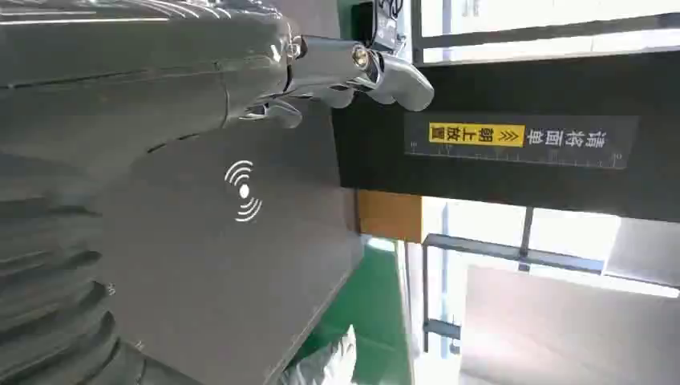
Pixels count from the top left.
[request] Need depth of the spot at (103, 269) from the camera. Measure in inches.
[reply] 7.4
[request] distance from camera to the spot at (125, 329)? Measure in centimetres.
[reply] 20.2
